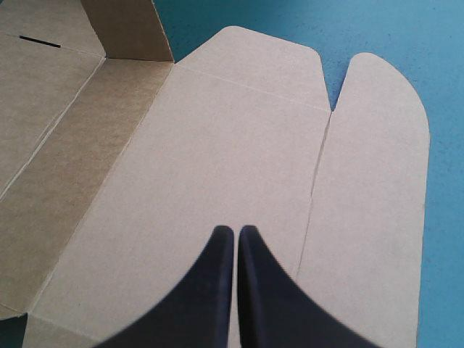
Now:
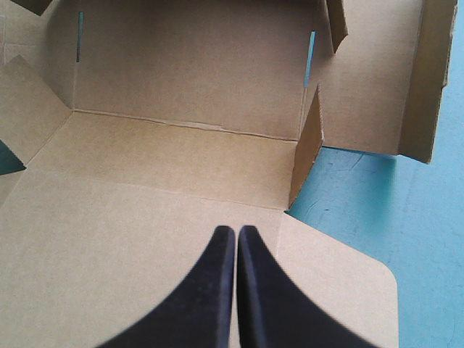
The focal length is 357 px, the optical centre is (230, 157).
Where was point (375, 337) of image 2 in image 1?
hidden
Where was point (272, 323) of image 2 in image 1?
on the gripper
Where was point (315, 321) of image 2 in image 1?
on the gripper
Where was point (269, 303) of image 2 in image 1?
on the gripper
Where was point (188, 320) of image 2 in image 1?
on the gripper
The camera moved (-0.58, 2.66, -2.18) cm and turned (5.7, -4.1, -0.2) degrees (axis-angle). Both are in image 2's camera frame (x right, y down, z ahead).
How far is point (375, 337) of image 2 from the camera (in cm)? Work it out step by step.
Match in image 1: hidden, so can't triangulate
Estimated depth ≈ 27.1 cm
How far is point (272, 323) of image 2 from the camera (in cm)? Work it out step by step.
Match in image 1: it moves with the camera, so can't triangulate
Estimated depth ≈ 6.7 cm
